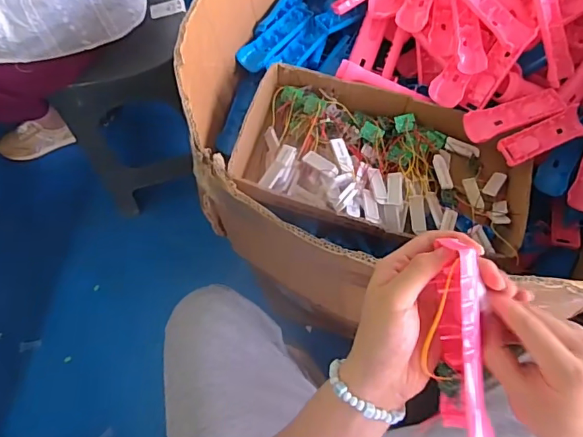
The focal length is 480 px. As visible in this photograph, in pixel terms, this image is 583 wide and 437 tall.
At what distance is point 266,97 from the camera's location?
75.0 centimetres

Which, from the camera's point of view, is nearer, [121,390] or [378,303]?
[378,303]

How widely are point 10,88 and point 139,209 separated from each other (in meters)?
0.518

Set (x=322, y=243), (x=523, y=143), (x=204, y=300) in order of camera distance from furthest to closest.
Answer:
(x=204, y=300) → (x=523, y=143) → (x=322, y=243)

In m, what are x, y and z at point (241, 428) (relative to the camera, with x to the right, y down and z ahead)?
(-0.059, 0.258, 0.623)

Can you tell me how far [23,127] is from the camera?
4.783 feet

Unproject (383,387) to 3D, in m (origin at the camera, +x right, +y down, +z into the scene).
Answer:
(0.067, 0.121, 0.348)

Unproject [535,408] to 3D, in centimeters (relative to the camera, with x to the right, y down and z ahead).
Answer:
(16.8, 13.1, 32.3)

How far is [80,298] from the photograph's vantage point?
1.338 metres

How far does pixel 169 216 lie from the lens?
1.383 m

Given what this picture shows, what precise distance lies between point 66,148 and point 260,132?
948 mm

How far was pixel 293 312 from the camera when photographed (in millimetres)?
1028

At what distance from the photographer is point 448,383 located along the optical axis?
1.151 feet

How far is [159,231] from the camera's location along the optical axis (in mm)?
1381

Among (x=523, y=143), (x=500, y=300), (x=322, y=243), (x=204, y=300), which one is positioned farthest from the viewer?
(x=204, y=300)

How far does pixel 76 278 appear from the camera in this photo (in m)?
1.365

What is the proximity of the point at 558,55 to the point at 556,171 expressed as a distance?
178 mm

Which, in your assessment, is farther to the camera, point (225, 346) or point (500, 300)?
point (225, 346)

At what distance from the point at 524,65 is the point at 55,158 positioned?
4.304 feet

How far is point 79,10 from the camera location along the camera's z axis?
83.9cm

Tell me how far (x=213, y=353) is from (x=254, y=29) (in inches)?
20.81

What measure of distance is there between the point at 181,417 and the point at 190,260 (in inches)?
30.41

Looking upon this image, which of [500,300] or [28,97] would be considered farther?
[28,97]
